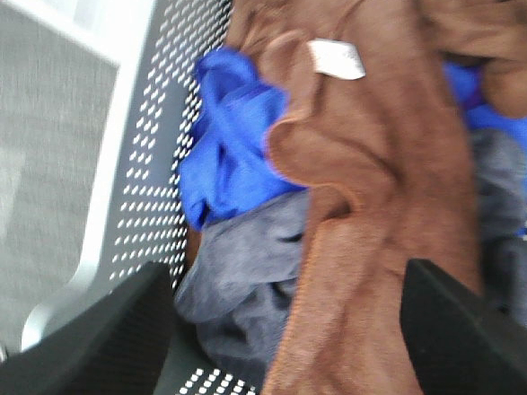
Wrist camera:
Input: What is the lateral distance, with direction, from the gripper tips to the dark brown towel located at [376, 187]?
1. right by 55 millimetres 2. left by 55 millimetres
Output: 1.
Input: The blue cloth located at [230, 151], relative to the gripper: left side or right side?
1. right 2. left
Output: 2.
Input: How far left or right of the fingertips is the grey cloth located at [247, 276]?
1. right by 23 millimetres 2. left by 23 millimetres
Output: 2.
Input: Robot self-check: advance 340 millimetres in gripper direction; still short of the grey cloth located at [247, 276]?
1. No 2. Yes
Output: 1.
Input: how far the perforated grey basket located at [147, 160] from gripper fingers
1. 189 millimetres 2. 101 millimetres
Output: 1.
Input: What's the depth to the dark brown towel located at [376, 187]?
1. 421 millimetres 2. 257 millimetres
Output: 2.
